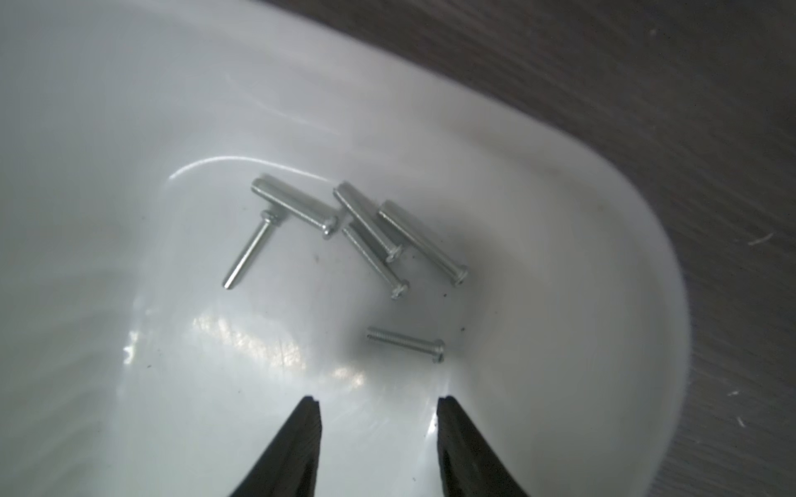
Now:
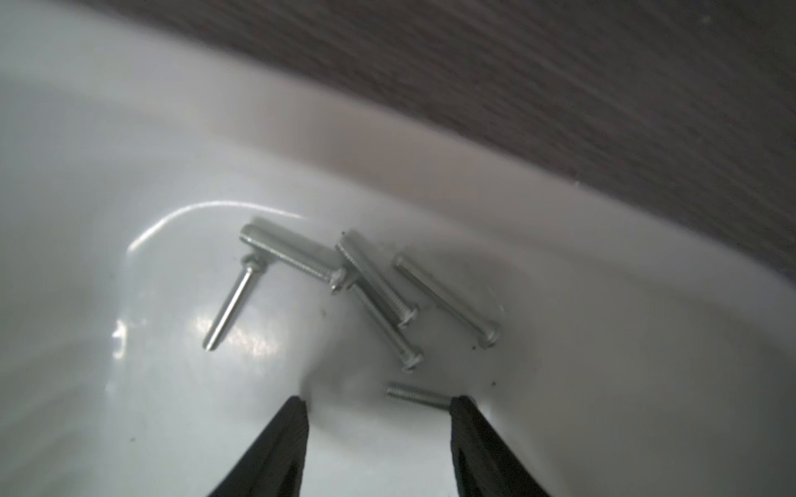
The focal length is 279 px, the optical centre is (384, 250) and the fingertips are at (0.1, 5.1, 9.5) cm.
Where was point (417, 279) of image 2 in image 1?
[400, 226]
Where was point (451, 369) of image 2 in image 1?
[427, 313]
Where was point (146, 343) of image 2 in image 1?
[171, 280]
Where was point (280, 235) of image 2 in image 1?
[284, 189]
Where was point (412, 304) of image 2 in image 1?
[397, 243]
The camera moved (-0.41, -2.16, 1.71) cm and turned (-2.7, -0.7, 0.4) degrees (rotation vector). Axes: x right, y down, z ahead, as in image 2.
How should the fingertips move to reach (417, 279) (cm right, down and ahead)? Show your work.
Match in image 1: (400, 226)
Lens distortion: small
Corrected for the turn = (400, 226) rotated by (2.7, 0.7, -0.4) degrees = (403, 213)
Shift in y = 213 - 279 = -66 px
Pixels from centre = 213 - 250 = -37 px
Depth = (focal length * move down - pixels from centre * move ahead) / shift = (279 * (-2.16) - (-37) * 1.71) / (-66) = (-602.64 - (-63.27)) / (-66) = -539.37 / (-66) = 8.2 cm
Right of the camera = (x - centre x) * depth / focal length = (417 - 384) * 8.2 / 279 = 1.0 cm
Down from the camera = (y - centre y) * depth / focal length = (279 - 250) * 8.2 / 279 = 0.9 cm
From the fingertips = (right, down, depth) - fingertips = (1.0, 0.9, 8.2) - (0.1, 5.1, 9.5) = (0.9, -4.2, -1.3) cm
Is that point where the fingertips would close? no
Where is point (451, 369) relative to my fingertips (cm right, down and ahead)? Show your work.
Match in image 1: (427, 313)
Lens distortion: small
Corrected for the turn = (427, 313) rotated by (2.7, 0.7, -0.4) degrees = (430, 299)
Shift in y = 299 - 369 = -70 px
Pixels from centre = 299 - 250 = 49 px
Depth = (focal length * move down - pixels from centre * move ahead) / shift = (279 * (-2.16) - 49 * 1.71) / (-70) = (-602.64 - 83.79) / (-70) = -686.43 / (-70) = 9.8 cm
Right of the camera: about 2.3 cm
Down from the camera: about 3.9 cm
From the fingertips = (right, down, depth) - fingertips = (2.3, 3.9, 9.8) - (0.1, 5.1, 9.5) = (2.2, -1.2, 0.3) cm
Is that point where the fingertips would close? maybe
